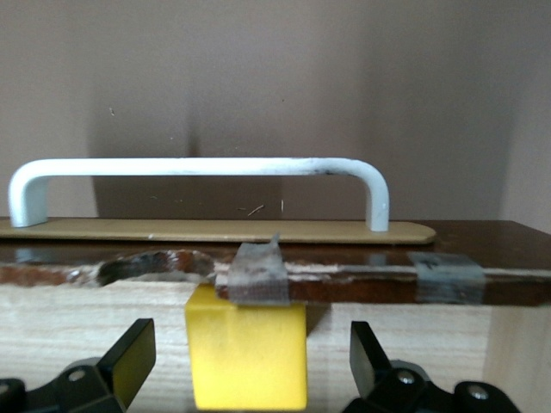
[request] how far away is the white handle from the gripper's fingertips in x, y and z? use cm and camera axes x right, y down, z forward, measuring from the fingertips.
[reply] (-9.9, -7.2, -1.8)
